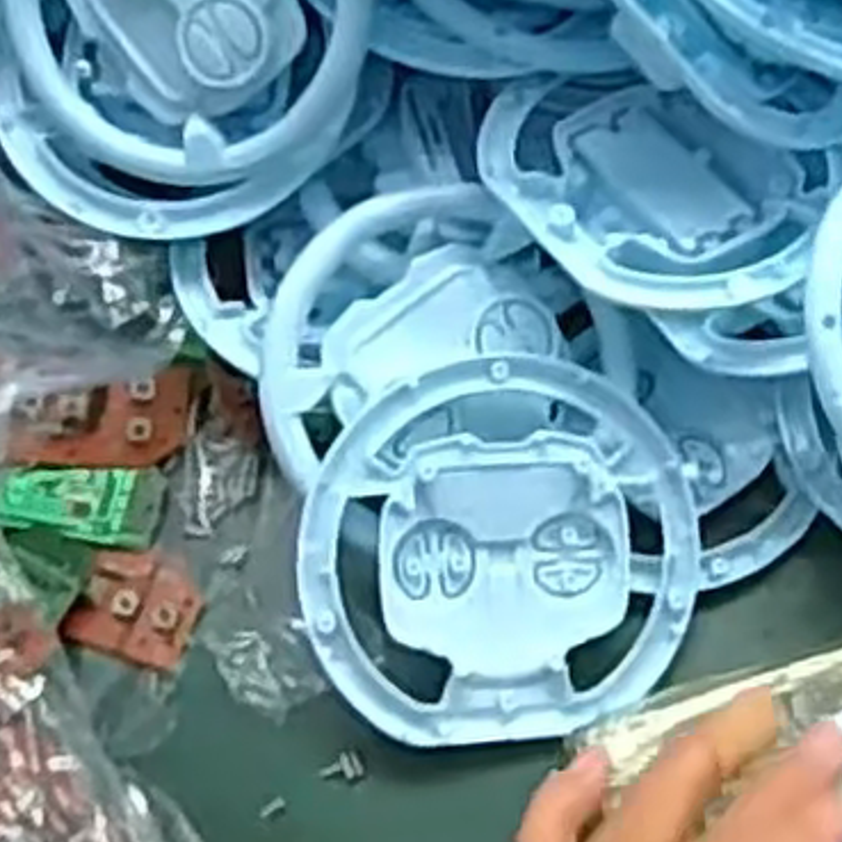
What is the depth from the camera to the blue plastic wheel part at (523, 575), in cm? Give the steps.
Edges: (295, 557), (701, 557)
Real span parallel to the image plane: about 11.0 cm
Apparent span = 701 - 295 = 406 px
Focal length: about 1470 px
Depth = focal length * real span / apparent span = 1470 * 11.0 / 406 = 39.8 cm
